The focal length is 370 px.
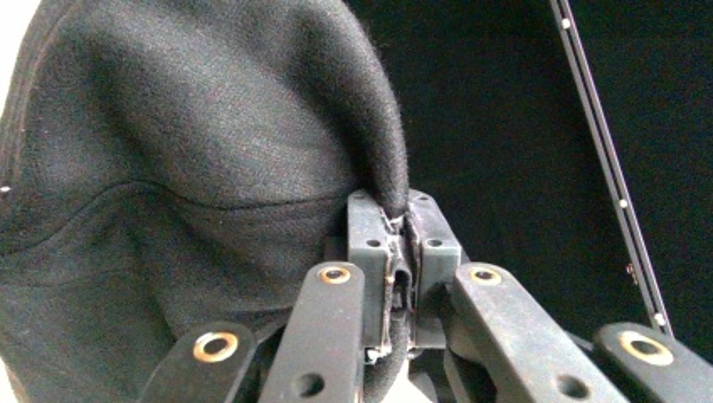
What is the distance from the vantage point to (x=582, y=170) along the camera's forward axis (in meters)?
1.070

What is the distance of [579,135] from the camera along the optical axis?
41.54 inches

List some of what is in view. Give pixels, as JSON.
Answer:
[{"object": "cloth", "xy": [209, 193]}]

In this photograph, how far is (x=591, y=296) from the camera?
1.123 meters

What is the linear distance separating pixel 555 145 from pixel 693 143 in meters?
0.309

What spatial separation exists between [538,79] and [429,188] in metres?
0.495

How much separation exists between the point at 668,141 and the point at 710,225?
0.774 ft

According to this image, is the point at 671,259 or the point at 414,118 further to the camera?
the point at 414,118

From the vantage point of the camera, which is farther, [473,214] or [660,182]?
[473,214]

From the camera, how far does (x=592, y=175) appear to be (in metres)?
1.058

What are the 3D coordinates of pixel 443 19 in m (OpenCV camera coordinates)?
(0.286, -0.605, 1.202)

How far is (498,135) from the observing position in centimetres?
118.0

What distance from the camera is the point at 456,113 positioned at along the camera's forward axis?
123.9cm

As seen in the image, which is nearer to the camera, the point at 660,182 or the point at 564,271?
the point at 660,182

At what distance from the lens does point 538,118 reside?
3.630ft

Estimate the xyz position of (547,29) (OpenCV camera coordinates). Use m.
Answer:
(0.551, -0.499, 1.047)

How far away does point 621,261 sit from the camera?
1.059m

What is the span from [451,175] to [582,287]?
0.543m
